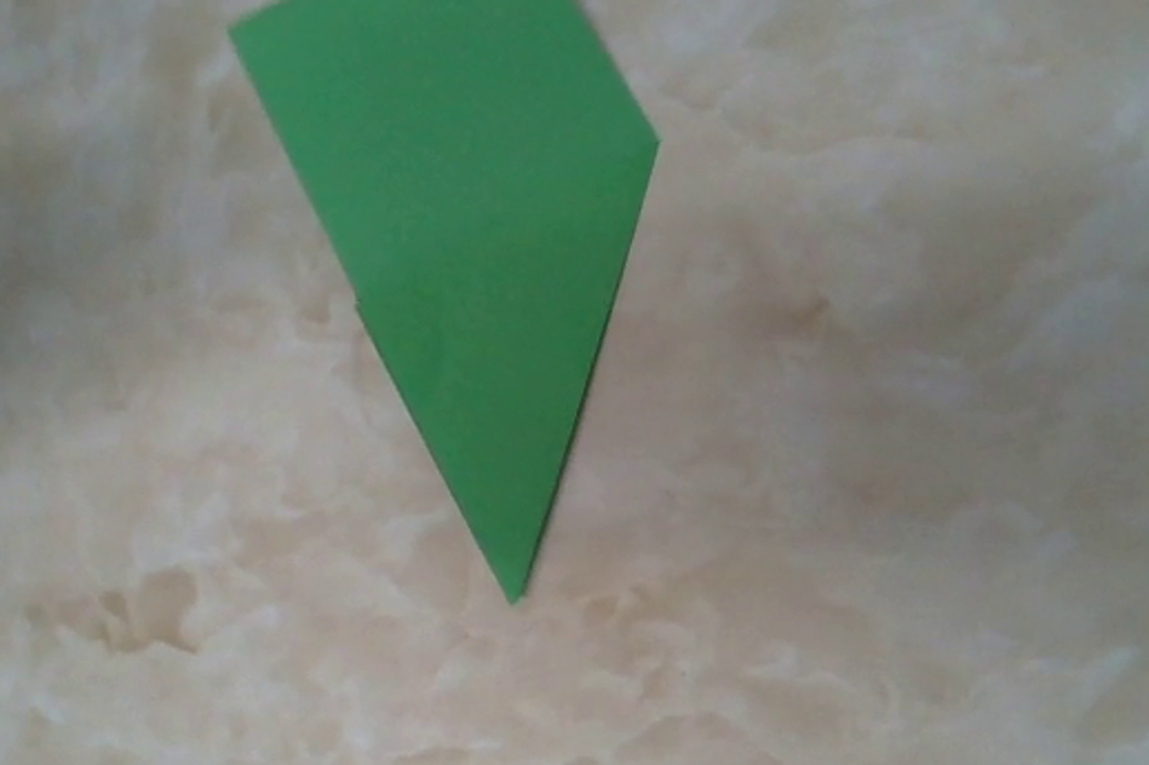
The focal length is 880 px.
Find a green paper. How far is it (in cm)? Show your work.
Position in the image: (460, 125)
Edge pixels: (362, 317), (646, 182)
Span in the image = sqrt((646 - 362)^2 + (317 - 182)^2) = 314 px
True span ≈ 9.1 cm
Distance from the camera = focal length * true span / span in the image = 880 * 9.1 / 314 = 25.5 cm
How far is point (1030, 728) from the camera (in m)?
0.184
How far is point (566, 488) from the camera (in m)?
0.235
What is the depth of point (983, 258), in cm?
20.9
